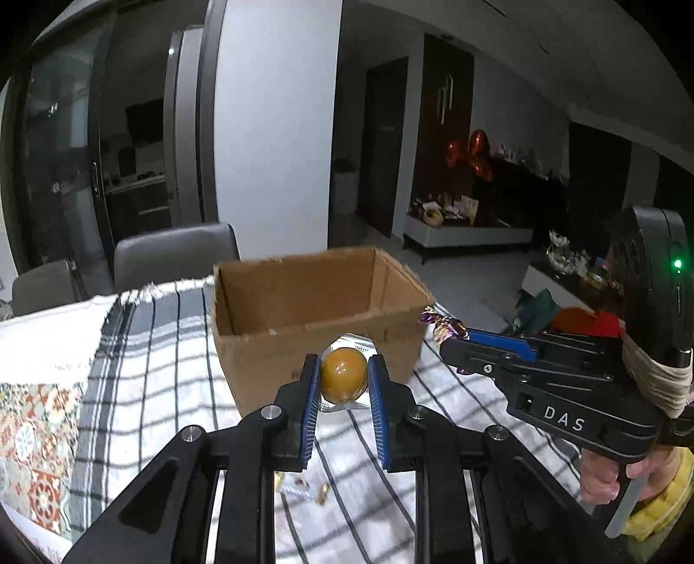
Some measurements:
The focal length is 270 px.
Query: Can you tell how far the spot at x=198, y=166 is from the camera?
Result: Maybe 107.3 cm.
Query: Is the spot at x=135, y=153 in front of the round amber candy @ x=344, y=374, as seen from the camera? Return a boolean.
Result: false
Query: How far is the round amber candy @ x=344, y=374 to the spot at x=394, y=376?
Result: It's about 23.8 cm.
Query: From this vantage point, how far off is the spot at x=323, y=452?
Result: About 27.5 cm from the camera.
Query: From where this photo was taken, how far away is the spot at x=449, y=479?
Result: 5.1 cm from the camera.
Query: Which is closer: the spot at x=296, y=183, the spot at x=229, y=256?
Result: Pretty sure it's the spot at x=229, y=256.
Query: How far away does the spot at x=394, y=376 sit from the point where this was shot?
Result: That's 33.8 cm.
